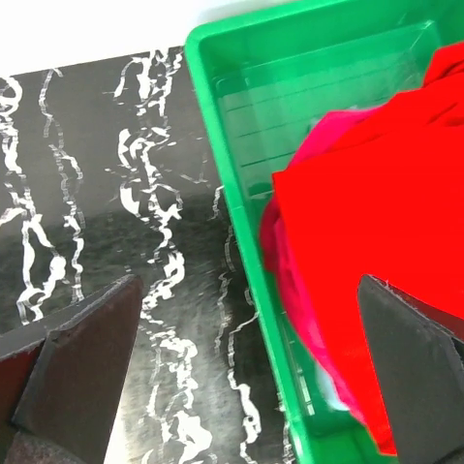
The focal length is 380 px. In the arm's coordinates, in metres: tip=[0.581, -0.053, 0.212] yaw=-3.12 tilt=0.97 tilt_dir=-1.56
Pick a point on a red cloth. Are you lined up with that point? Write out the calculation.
Red cloth: pixel (424, 201)
Spot straight below the gripper: (247, 280)
Gap right in the picture ≈ 0.124 m
Gap up in the picture ≈ 0.053 m
Picture right, in the arm's axes = (cos(yaw), sin(yaw)) = (cos(-3.12), sin(-3.12)) = (-1.000, -0.022)
Picture up, in the arm's axes = (-sin(yaw), cos(yaw)) = (0.022, -1.000)
Move = gap right · picture right + gap up · picture up = 0.124 · (-1.000, -0.022) + 0.053 · (0.022, -1.000) = (-0.123, -0.056) m
Goal = tip + move = (0.581, -0.053) + (-0.123, -0.056) = (0.458, -0.109) m
Distance to move = √((-0.123)² + (-0.056)²) = 0.135 m
Lined up (within 0.02 m)? 0.135 ≥ 0.02, so no
